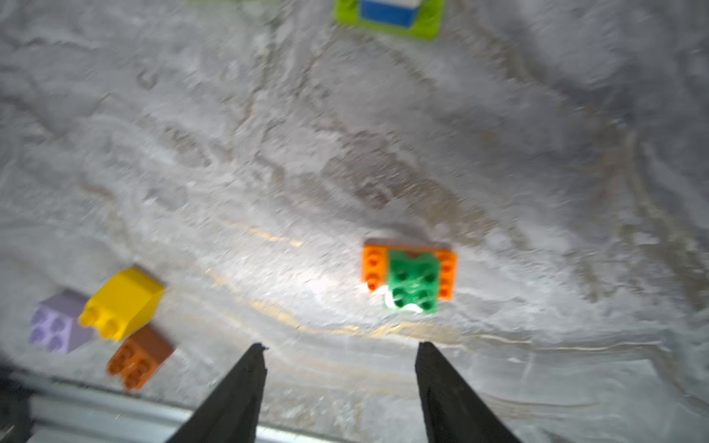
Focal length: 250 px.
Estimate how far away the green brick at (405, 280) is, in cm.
14.6
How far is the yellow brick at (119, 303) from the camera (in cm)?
17.6
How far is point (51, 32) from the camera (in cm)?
17.7
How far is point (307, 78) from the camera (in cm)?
16.8
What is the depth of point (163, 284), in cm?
20.1
